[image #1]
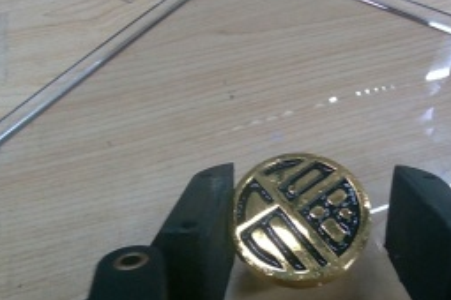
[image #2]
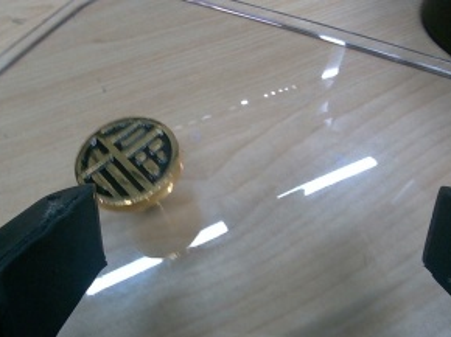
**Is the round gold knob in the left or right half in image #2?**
Left

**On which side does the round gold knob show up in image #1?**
Right

